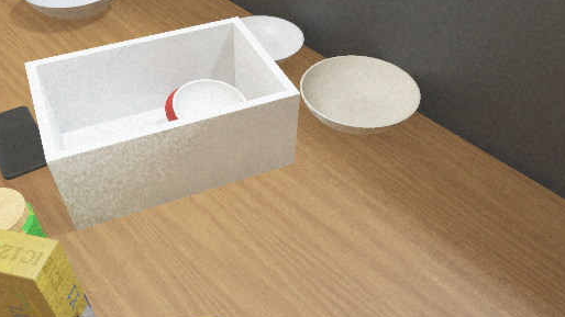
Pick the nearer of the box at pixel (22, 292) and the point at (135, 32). The box at pixel (22, 292)
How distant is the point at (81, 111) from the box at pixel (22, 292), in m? 0.388 m
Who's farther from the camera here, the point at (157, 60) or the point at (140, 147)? The point at (157, 60)
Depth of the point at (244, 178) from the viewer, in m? 0.668 m
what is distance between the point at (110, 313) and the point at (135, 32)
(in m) 0.581 m
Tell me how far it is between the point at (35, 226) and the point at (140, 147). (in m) 0.139 m
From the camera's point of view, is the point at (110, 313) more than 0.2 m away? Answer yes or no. Yes
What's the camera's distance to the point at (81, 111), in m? 0.705 m
